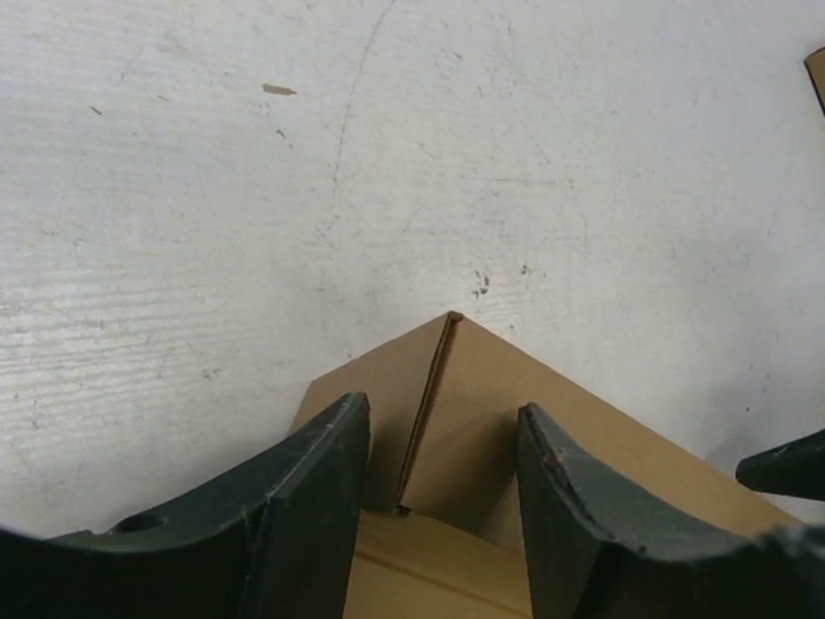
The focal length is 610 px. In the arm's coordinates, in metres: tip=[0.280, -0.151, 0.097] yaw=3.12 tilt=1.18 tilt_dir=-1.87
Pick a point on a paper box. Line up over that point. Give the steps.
Paper box: at (449, 383)
Going straight down, the gripper lands at: (440, 413)
Offset right in the picture: about -0.001 m
Offset up in the picture: about 0.006 m
Picture right, in the arm's axes = (cos(yaw), sin(yaw)) = (cos(3.12), sin(3.12)) = (-1.000, 0.022)
Picture up, in the arm's axes = (-sin(yaw), cos(yaw)) = (-0.022, -1.000)
Move = offset right * picture right + offset up * picture up = -0.001 * (-1.000, 0.022) + 0.006 * (-0.022, -1.000) = (0.001, -0.006) m
Goal = tip + move = (0.280, -0.151) + (0.001, -0.006) = (0.281, -0.157) m
Distance to move = sqrt(0.001^2 + (-0.006)^2) = 0.006 m
Lined up to begin with (within 0.02 m)? 0.006 < 0.02, so yes
